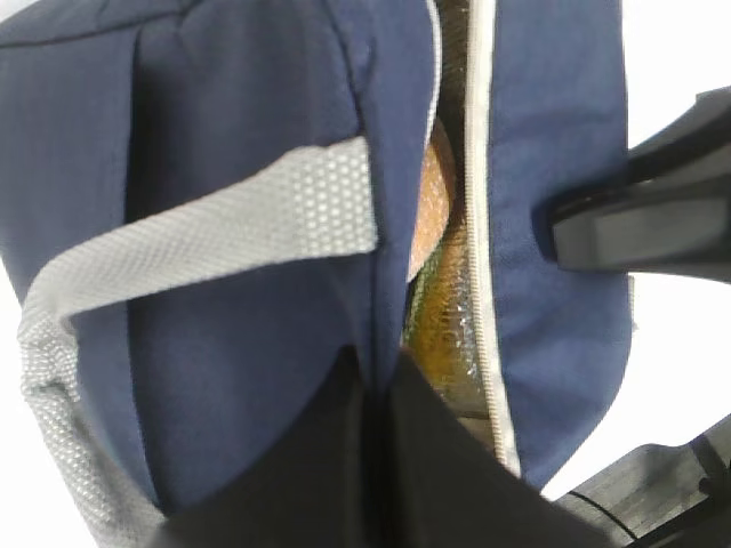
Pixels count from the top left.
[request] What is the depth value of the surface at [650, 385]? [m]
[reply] 0.448 m.
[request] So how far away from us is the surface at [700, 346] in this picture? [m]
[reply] About 0.468 m from the camera.
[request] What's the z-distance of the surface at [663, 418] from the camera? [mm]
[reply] Maybe 456 mm.
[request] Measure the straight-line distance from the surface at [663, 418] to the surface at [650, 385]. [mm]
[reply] Approximately 33 mm.
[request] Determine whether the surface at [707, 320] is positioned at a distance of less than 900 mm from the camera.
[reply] Yep
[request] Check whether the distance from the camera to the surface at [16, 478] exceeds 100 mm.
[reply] Yep
